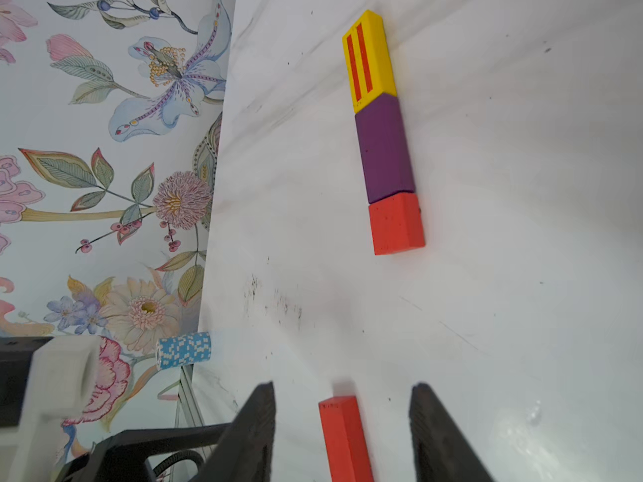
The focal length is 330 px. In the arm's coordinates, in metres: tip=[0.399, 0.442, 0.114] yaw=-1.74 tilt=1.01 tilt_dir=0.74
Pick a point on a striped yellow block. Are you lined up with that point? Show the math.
Striped yellow block: at (368, 57)
Going straight down, the gripper lands at: (507, 344)
Gap right in the image ~ -0.073 m
Gap up in the image ~ 0.156 m
Image right, in the arm's axes = (cos(yaw), sin(yaw)) = (cos(-1.74), sin(-1.74)) = (-0.168, -0.986)
Image up, in the arm's axes = (-sin(yaw), cos(yaw)) = (0.986, -0.168)
Move = gap right * image right + gap up * image up = -0.073 * (-0.168, -0.986) + 0.156 * (0.986, -0.168) = (0.166, 0.046) m
New position = tip + move = (0.399, 0.442) + (0.166, 0.046) = (0.565, 0.488) m
Distance to move = sqrt(0.166**2 + 0.046**2) = 0.172 m
Lined up (within 0.02 m)? 0.172 >= 0.02, so no
